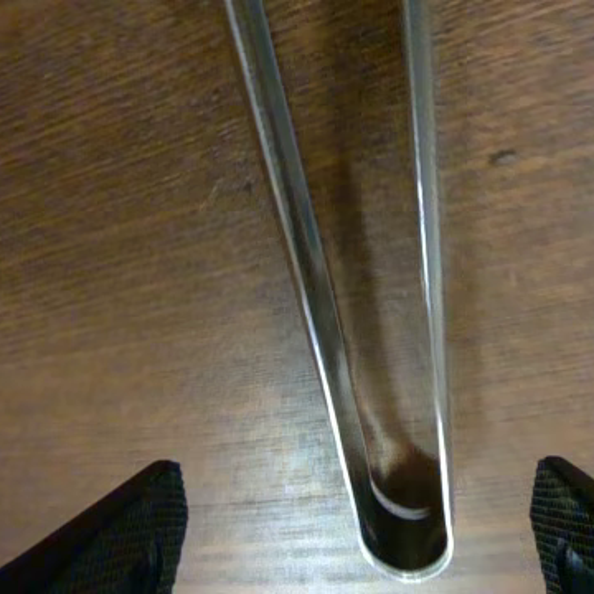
[request] gripper pushed 4 cm where it points... still short of the thin metal utensil at (x=403, y=537)?
[reply] no
[request] Lateral offset direction of the thin metal utensil at (x=403, y=537) relative to the TCP: left or right?
[reply] right
